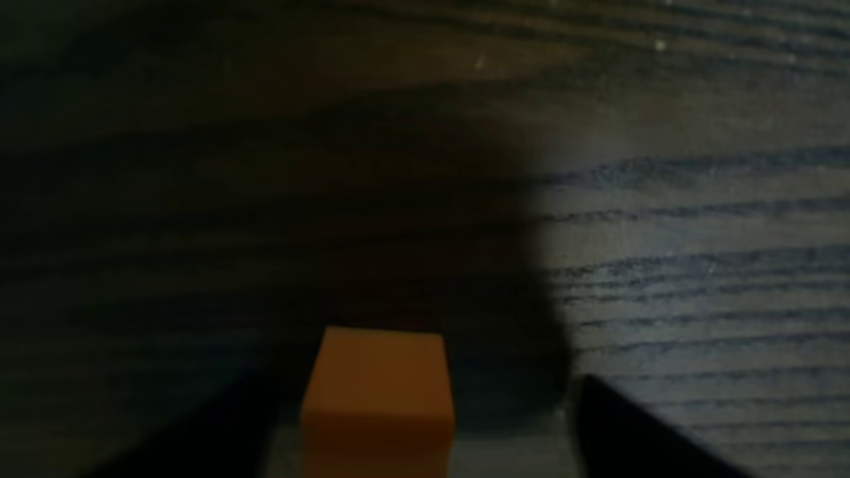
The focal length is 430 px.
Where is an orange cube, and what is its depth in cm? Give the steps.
Pixel: (376, 406)
Edge pixels: (303, 402), (452, 402)
Size in pixels = 452 − 303 = 149 px
Real size ≈ 2.5 cm
Distance from the camera = focal length × real size ÷ size in pixels = 430 × 2.5 ÷ 149 = 7.2 cm
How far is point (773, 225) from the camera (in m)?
0.089
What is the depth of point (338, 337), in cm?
8.9
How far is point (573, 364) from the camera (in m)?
0.098
